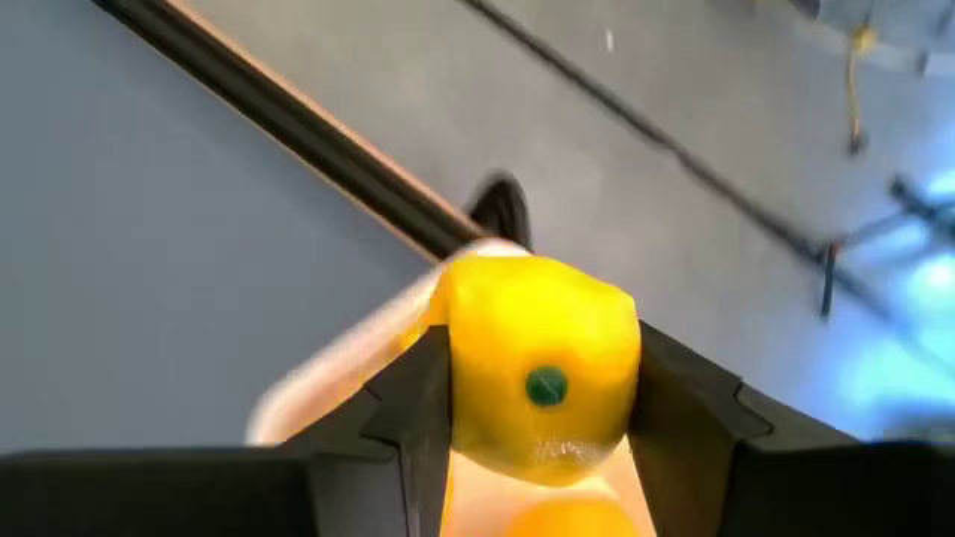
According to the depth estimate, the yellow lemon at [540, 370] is 85mm from the camera.
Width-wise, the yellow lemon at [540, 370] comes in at 33mm.
